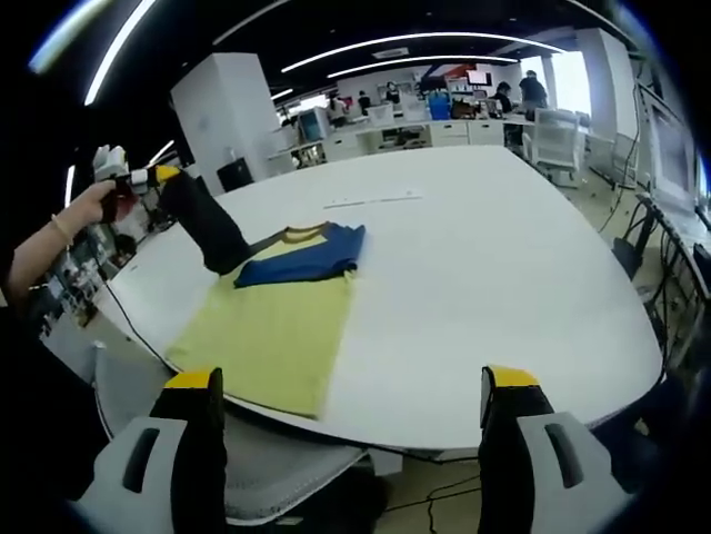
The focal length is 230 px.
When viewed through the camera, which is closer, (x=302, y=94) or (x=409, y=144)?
(x=409, y=144)

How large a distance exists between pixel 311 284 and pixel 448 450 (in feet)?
1.123

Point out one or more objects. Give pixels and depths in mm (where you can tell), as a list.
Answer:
- white chair (267,467)
- white table (478,278): 328 mm
- yellow T-shirt (272,334): 352 mm
- short pale strip (372,201): 645 mm

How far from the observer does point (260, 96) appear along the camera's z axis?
8.524ft

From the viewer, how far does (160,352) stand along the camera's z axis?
0.375 meters

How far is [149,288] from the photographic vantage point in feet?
2.140

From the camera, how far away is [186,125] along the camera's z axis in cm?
233.7

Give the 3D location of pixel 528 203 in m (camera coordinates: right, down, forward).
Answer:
(0.439, -0.160, 0.446)

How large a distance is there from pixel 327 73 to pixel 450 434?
7318 millimetres

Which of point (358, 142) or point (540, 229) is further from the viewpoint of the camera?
point (358, 142)

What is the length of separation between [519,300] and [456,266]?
124 millimetres

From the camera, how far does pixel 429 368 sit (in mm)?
246

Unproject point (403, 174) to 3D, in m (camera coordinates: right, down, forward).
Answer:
(0.185, -0.330, 0.769)

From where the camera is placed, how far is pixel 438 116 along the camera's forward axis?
77.85 inches

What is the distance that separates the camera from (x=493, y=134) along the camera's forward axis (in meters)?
1.768

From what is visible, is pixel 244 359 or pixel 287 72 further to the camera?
pixel 287 72

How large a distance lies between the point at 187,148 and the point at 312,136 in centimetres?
210.0

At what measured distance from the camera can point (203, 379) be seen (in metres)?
0.081
